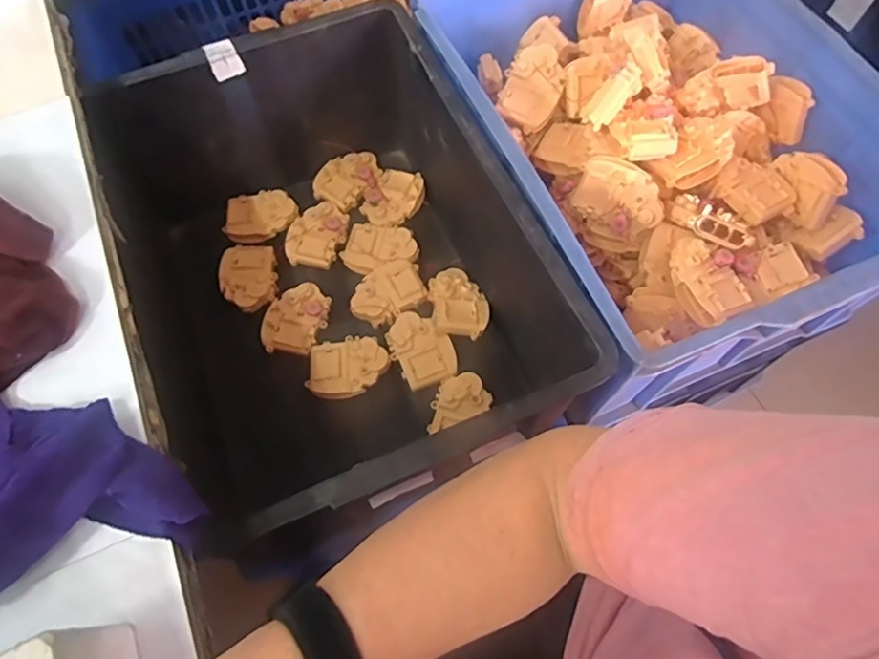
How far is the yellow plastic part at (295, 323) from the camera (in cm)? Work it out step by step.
Opposite edges: (303, 282), (303, 355)
Physical span ≈ 9.1 cm
Apparent span = 355 - 282 = 73 px
Focal length ≈ 550 px
Depth = focal length * physical span / apparent span = 550 * 9.1 / 73 = 68.6 cm
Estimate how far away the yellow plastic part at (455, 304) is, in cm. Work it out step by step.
Opposite edges: (459, 268), (459, 336)
Physical span ≈ 8.5 cm
Apparent span = 336 - 268 = 68 px
Depth = focal length * physical span / apparent span = 550 * 8.5 / 68 = 68.8 cm
